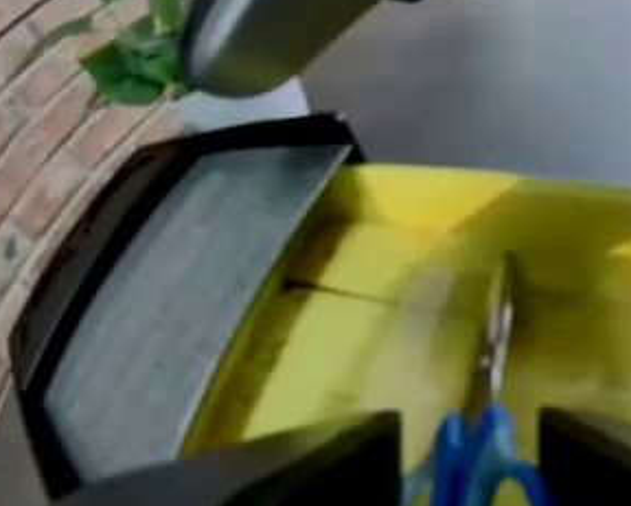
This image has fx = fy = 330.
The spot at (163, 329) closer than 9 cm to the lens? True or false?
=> False.
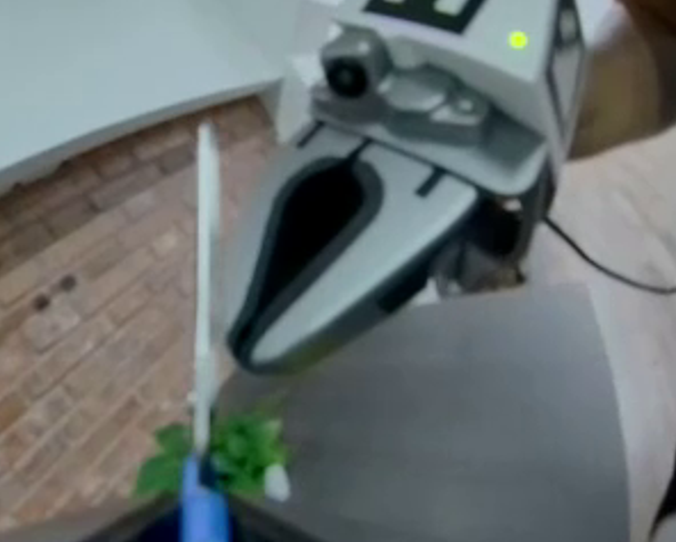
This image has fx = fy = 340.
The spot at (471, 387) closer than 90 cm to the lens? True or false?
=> True.
